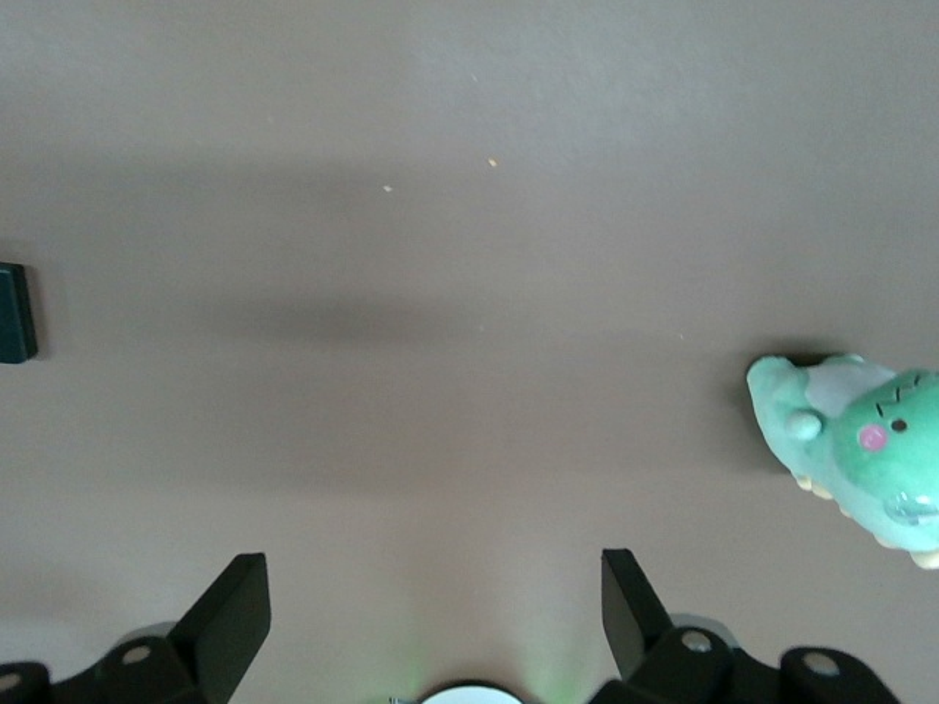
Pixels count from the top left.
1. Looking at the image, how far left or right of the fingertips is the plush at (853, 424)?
27.2 cm to the right, approximately.
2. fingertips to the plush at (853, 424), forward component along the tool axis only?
That'd be 21.8 cm.
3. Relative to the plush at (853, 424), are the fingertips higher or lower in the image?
In the image, the fingertips appear lower than the plush at (853, 424).
